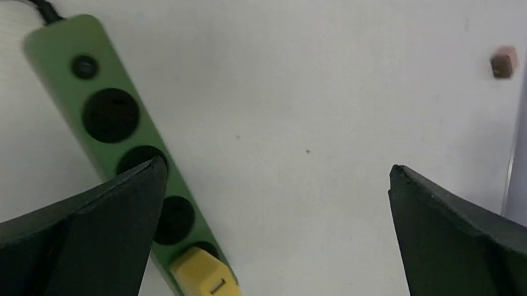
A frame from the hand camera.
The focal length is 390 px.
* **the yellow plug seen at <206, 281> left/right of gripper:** left
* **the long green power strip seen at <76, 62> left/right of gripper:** left
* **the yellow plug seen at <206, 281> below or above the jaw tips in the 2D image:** below
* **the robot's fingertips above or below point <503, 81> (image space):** below
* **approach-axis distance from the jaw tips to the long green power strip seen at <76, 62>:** 4 inches
